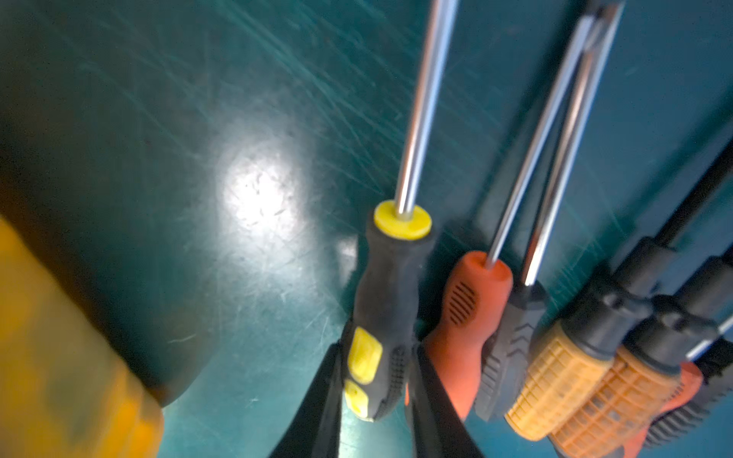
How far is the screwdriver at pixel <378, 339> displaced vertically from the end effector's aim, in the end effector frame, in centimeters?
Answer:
Up by 2.7cm.
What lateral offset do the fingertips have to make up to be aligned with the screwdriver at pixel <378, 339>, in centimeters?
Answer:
Right by 0.3cm.
